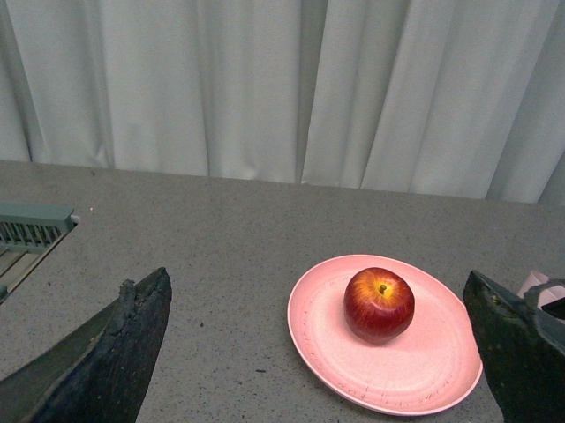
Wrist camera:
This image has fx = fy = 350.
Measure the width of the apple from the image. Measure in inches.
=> The estimated width of the apple is 3.0 inches.
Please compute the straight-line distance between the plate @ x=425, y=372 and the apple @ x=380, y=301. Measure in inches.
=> A straight line from the plate @ x=425, y=372 to the apple @ x=380, y=301 would be 3.8 inches long.
